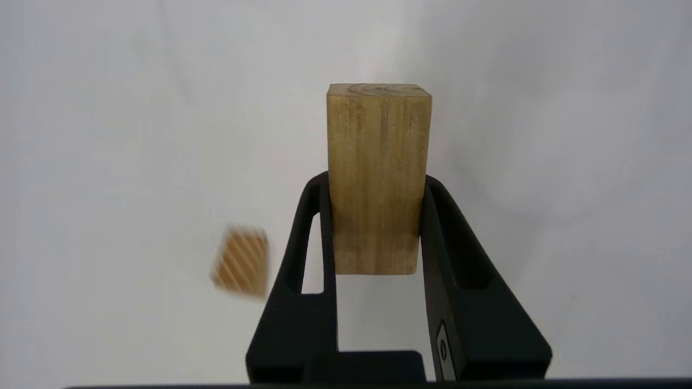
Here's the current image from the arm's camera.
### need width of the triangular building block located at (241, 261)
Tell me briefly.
Close to 3.6 cm.

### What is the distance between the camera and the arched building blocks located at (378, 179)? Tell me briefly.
10.6 cm.

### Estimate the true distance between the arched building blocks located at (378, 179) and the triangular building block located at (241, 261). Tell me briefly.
Roughly 14.8 cm in a straight line.

